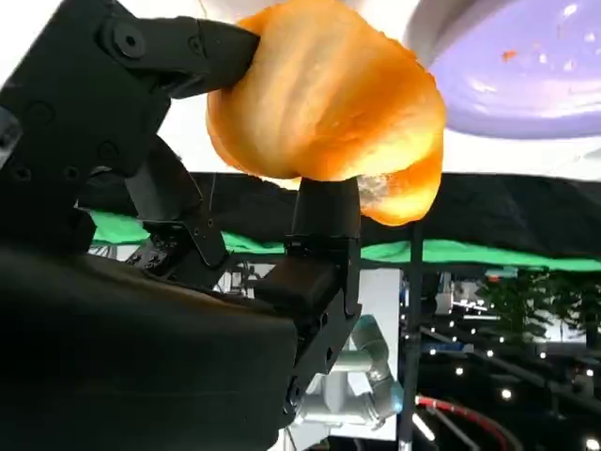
Operator: How much more distant than the point at (535, 225) is the point at (481, 354)? Use a full sentence.
Robot: The distance from the camera to the point at (481, 354) minus the distance to the point at (535, 225) comes out to 4422 millimetres.
Operator: How far are the point at (568, 367) and the point at (481, 354) from each other? Use a full sentence.
Robot: The Euclidean distance from the point at (568, 367) to the point at (481, 354) measures 1036 millimetres.
Operator: Let me know the depth of the point at (568, 367). Tell me briefly.
Robot: The point at (568, 367) is at a depth of 4762 millimetres.
Operator: what depth is the point at (541, 261) at
Use a full sentence.
Robot: From where the picture was taken, the point at (541, 261) is about 798 millimetres away.
Operator: I want to know how far the point at (516, 284) is from the camera. Use a full sentence.
Robot: Looking through the camera, the point at (516, 284) is about 3935 millimetres away.
